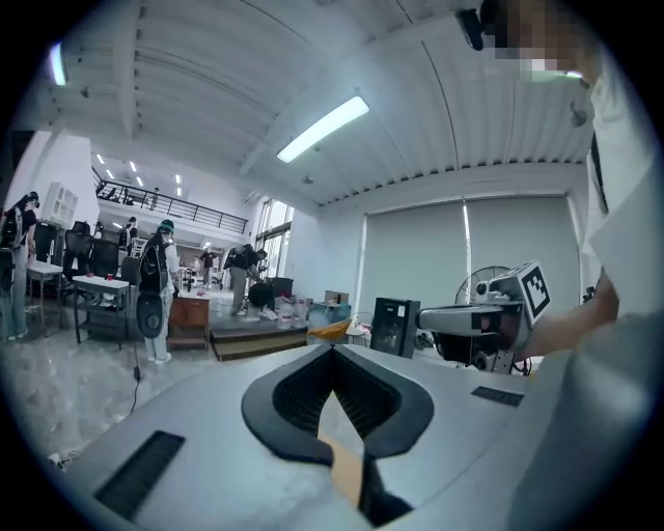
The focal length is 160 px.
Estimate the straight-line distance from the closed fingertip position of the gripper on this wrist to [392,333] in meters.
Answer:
1.68

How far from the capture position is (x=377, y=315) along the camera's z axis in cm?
167.2

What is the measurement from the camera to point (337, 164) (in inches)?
86.50

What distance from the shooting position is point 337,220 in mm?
3404

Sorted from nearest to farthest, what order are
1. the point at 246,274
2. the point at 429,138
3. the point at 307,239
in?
the point at 429,138 → the point at 246,274 → the point at 307,239

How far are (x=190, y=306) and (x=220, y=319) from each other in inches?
41.57

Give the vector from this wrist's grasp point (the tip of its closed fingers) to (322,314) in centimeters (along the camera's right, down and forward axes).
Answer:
(-17.5, 81.5, 238.2)

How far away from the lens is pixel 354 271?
2.94m

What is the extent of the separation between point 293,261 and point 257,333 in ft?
7.68

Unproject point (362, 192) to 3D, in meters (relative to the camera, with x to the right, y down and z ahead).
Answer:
(0.605, -1.396, 2.941)

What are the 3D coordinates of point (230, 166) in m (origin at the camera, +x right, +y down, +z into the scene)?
(-1.713, -1.620, 2.126)

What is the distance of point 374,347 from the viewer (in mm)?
1608

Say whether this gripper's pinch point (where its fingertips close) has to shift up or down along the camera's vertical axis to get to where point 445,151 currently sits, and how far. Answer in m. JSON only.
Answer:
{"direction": "up", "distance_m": 1.494}

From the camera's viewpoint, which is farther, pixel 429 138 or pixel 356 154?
pixel 356 154

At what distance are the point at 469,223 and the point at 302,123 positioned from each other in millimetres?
2616

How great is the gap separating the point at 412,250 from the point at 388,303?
124.1 cm

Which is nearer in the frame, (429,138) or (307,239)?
(429,138)

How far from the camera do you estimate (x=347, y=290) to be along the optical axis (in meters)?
2.98

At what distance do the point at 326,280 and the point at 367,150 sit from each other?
254.5 cm

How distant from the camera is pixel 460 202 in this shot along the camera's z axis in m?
1.94

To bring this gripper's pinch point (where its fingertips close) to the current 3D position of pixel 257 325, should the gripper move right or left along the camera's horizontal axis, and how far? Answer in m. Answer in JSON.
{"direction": "left", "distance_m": 1.436}

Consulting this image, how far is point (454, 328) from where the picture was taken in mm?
153

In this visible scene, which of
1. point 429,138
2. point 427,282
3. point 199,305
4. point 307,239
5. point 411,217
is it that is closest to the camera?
point 429,138

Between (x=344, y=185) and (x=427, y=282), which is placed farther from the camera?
(x=344, y=185)

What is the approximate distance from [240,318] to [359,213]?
3.25 metres

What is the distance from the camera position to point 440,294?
201.3cm

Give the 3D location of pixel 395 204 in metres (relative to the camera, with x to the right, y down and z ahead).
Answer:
(1.108, -1.002, 2.532)
